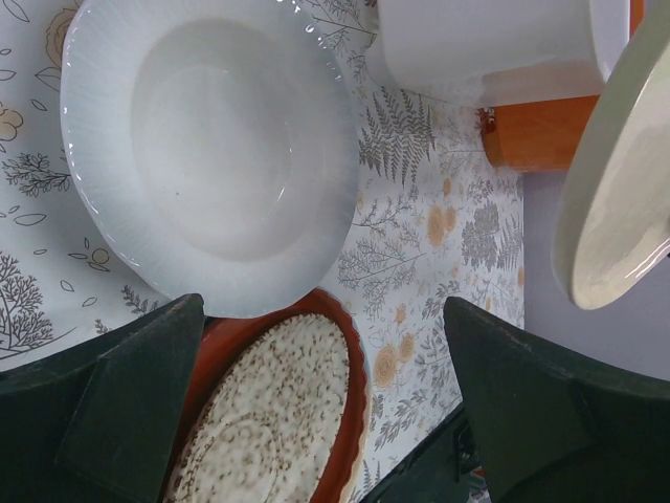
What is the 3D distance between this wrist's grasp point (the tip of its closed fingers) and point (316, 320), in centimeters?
13.6

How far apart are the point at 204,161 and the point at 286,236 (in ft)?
0.208

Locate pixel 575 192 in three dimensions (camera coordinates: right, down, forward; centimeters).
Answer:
(9.3, -2.4, 15.3)

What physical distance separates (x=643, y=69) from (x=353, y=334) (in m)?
0.227

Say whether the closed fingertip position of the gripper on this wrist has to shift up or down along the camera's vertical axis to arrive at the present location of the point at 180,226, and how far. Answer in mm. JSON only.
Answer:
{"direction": "up", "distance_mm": 33}

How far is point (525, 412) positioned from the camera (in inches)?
3.49

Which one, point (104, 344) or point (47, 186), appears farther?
point (47, 186)

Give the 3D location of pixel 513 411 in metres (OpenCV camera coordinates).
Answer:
(0.043, 0.036, 0.094)

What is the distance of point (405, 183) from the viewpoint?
16.16 inches

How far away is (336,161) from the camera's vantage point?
27.3 cm

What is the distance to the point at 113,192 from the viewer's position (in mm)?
162

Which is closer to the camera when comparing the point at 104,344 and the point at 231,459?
the point at 104,344

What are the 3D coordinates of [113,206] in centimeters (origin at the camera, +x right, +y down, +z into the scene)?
(-8.5, -1.9, 16.2)

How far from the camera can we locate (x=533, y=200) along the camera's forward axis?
75.6 cm

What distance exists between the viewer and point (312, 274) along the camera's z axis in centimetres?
25.1

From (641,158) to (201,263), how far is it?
0.190 metres

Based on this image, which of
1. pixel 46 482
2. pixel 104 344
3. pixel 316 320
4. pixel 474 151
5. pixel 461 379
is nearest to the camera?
pixel 46 482

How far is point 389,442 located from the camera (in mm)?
401

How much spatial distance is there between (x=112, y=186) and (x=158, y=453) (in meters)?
0.104

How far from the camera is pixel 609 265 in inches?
8.62

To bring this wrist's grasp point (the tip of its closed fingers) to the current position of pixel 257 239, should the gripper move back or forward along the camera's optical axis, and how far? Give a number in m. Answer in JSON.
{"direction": "forward", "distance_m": 0.092}

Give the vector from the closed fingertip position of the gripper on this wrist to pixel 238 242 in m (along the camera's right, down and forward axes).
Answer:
(-0.049, -0.025, 0.086)

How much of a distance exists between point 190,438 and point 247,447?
4.8cm

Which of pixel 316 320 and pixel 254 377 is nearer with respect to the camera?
pixel 254 377

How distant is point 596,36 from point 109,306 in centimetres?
30.6

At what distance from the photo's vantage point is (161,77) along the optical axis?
19.9 centimetres

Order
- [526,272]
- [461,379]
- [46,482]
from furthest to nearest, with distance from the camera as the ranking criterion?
[526,272] > [461,379] > [46,482]
